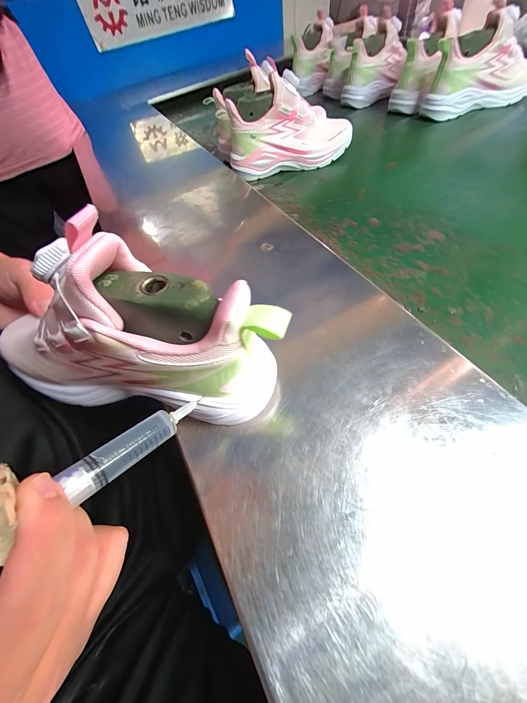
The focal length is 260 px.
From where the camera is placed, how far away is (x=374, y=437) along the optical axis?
0.186 m

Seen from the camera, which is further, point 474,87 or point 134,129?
point 134,129

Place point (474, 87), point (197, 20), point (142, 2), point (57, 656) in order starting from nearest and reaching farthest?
point (57, 656) → point (474, 87) → point (142, 2) → point (197, 20)

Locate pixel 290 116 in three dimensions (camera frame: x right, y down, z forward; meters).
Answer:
(0.044, -0.390, 0.427)

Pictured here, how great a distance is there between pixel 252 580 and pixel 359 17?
110.9 cm

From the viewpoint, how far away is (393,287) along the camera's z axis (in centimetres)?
30.4

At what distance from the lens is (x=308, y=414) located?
0.661ft

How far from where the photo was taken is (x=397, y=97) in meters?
0.550

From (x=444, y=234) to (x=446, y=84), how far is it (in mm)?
391

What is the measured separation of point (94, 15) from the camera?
76.9 centimetres

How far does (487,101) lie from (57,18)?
1.170 m

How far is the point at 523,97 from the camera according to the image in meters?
0.519

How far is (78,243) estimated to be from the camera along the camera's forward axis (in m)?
0.117

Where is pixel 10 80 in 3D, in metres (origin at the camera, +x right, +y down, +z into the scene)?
(-0.499, -0.532, 0.506)

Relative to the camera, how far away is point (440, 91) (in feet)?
1.617

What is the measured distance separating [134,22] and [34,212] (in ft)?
2.362

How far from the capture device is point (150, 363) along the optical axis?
0.150 meters

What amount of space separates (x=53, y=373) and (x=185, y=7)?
132.1cm

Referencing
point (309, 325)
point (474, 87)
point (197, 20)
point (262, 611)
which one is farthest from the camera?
point (197, 20)

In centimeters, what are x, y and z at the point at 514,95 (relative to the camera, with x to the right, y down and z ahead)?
(50.1, -51.0, 51.4)

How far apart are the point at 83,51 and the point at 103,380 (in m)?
1.212

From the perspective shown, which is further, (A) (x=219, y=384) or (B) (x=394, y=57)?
(B) (x=394, y=57)

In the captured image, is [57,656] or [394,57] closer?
[57,656]
